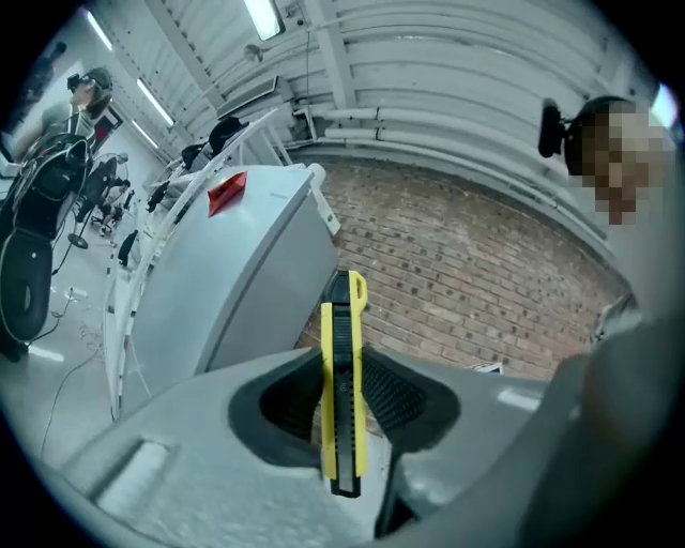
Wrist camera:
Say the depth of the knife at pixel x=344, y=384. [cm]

Somewhere near 9.6 cm.

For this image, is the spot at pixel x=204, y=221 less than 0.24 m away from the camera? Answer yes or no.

No.

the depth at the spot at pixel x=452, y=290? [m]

0.766 m.

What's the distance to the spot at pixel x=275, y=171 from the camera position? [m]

0.421 m, roughly.

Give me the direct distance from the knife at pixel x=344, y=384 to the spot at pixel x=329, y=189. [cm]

134.9 cm or so.

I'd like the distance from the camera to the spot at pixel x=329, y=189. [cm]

Somewhere near 121.9 cm.

